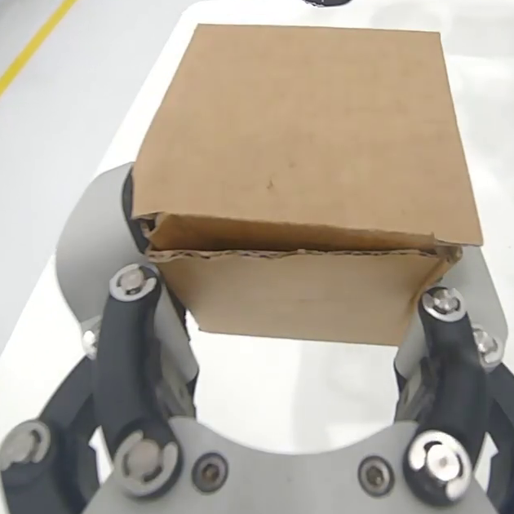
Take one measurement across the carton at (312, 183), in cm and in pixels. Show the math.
True span ≈ 7.9 cm
Edges: (133, 176), (473, 191)
Apparent span = √((473 − 133)² + (191 − 176)²) = 340 px
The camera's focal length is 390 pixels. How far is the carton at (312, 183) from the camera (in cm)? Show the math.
Depth = focal length × true span ÷ apparent span = 390 × 7.9 ÷ 340 = 9.1 cm
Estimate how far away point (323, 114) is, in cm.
10.2
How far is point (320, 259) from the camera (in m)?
0.09
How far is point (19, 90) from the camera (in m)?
1.79
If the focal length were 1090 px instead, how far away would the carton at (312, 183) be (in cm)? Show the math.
Depth = focal length × true span ÷ apparent span = 1090 × 7.9 ÷ 340 = 25.3 cm
